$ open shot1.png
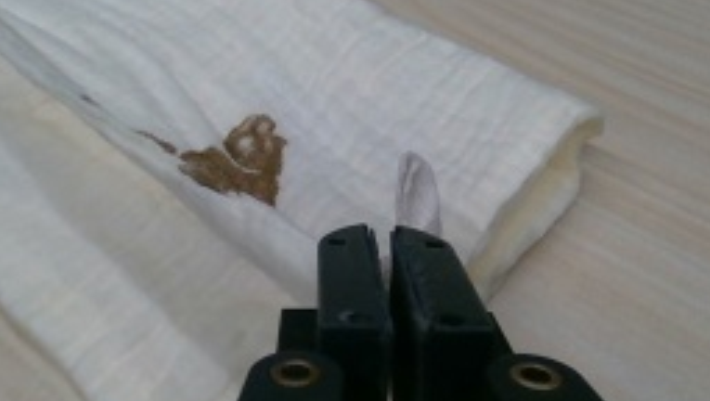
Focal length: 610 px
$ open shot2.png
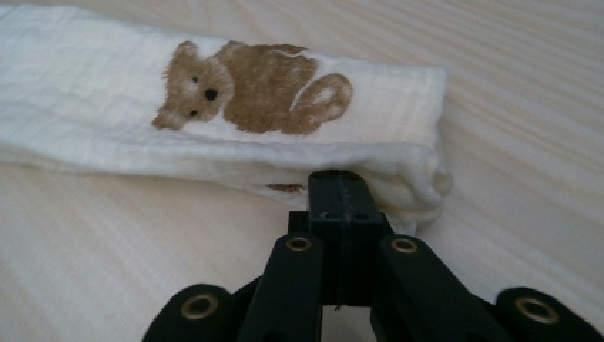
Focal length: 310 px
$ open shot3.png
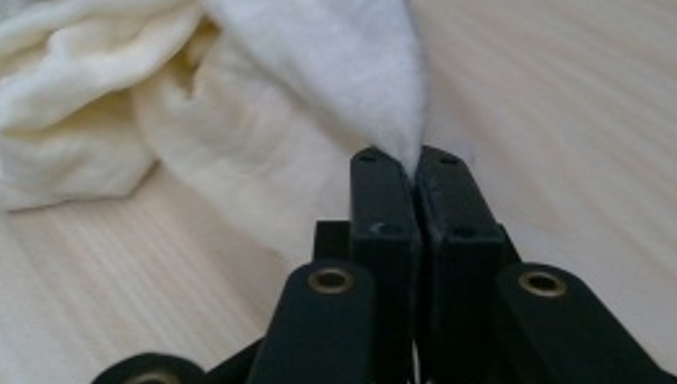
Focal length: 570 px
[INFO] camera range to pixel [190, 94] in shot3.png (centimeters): 15
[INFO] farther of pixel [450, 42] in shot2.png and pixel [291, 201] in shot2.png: pixel [450, 42] in shot2.png
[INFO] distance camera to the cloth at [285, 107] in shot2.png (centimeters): 11
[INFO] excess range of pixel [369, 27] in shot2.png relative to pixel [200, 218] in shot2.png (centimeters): 4
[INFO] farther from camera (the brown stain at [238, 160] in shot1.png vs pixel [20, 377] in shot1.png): brown stain at [238, 160] in shot1.png
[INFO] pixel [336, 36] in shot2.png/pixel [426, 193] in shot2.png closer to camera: pixel [426, 193] in shot2.png
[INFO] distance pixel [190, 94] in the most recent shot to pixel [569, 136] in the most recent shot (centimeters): 12
